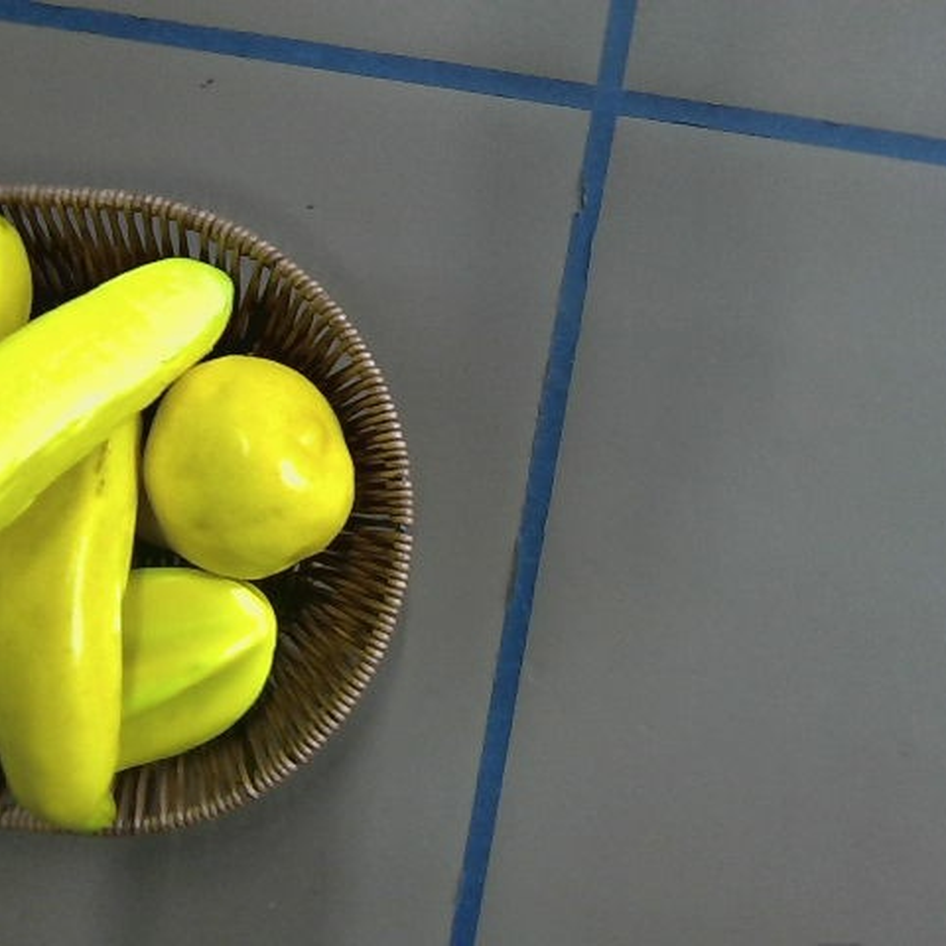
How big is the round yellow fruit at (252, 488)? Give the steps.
Actual span ~ 7.1 cm
Edges: (210, 362), (279, 569)
Apparent span = sqrt((279 - 210)**2 + (569 - 362)**2) = 218 px
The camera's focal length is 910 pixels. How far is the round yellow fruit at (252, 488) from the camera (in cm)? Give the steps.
Distance from the camera = focal length * actual span / apparent span = 910 * 7.1 / 218 = 29.6 cm
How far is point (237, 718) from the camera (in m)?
0.30
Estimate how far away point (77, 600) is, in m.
0.26
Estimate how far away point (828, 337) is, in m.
0.37
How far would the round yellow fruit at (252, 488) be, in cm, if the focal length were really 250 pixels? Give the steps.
Distance from the camera = focal length * actual span / apparent span = 250 * 7.1 / 218 = 8.1 cm
